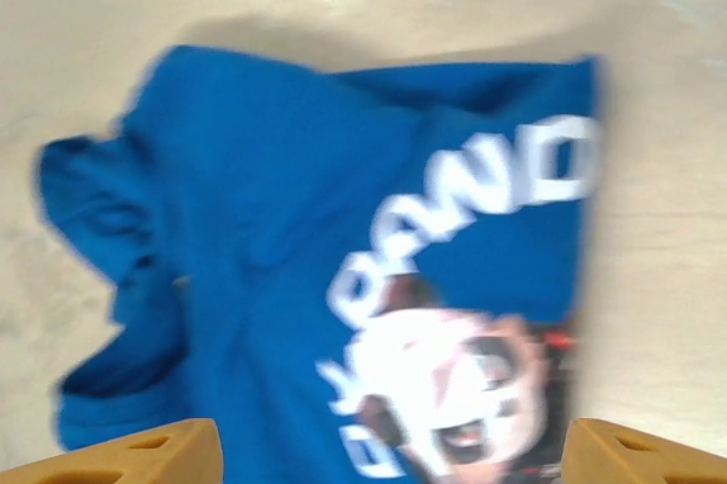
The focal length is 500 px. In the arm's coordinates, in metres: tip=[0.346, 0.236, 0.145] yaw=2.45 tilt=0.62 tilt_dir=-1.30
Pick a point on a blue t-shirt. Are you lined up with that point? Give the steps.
Blue t-shirt: at (338, 254)
Spot straight below the gripper: (532, 330)
Gap right in the image ≈ -0.081 m
Gap up in the image ≈ 0.023 m
Image right, in the arm's axes = (cos(yaw), sin(yaw)) = (cos(2.45), sin(2.45)) = (-0.770, 0.638)
Image up, in the arm's axes = (-sin(yaw), cos(yaw)) = (-0.638, -0.770)
Move = gap right × image right + gap up × image up = -0.081 × (-0.770, 0.638) + 0.023 × (-0.638, -0.770) = (0.048, -0.069) m
New position = tip + move = (0.346, 0.236) + (0.048, -0.069) = (0.394, 0.167) m
Distance to move = √(0.048² + (-0.069)²) = 0.084 m
Lined up (within 0.02 m)? 0.084 ≥ 0.02, so no
